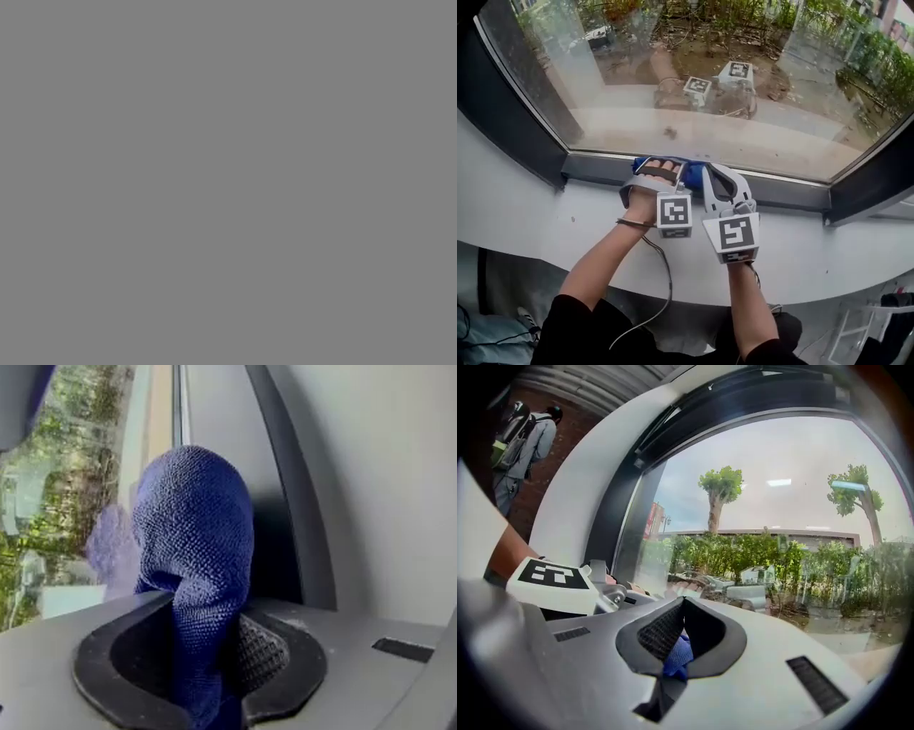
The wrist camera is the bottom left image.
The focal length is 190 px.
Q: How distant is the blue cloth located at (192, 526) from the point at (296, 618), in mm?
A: About 56 millimeters.
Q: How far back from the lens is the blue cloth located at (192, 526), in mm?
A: About 76 millimeters.
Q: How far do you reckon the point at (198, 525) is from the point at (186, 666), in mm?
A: About 72 millimeters.
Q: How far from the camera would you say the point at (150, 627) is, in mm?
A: About 79 millimeters.
